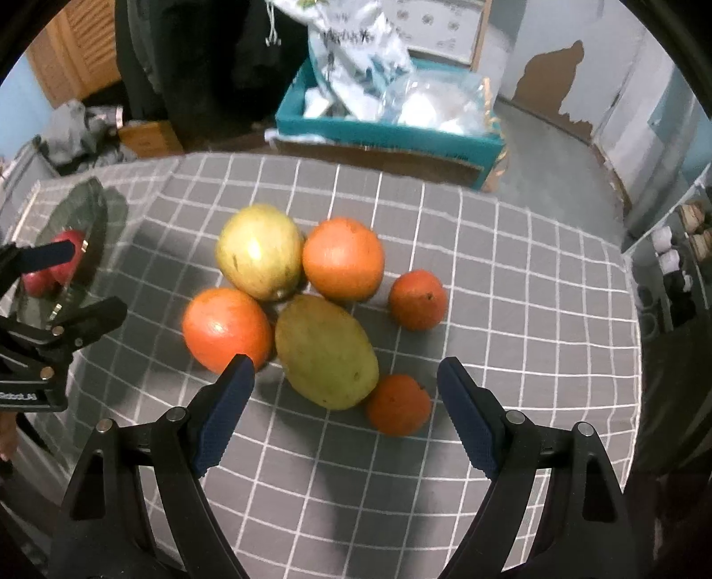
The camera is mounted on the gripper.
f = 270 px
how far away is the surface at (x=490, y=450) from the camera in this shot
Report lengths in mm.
60 millimetres
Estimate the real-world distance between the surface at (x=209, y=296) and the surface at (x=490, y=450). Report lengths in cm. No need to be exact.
17 centimetres
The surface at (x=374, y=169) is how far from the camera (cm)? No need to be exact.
41 centimetres
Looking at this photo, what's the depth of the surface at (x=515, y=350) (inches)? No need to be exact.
8 inches
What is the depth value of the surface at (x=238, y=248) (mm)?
176 millimetres
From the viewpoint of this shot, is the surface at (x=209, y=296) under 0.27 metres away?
yes
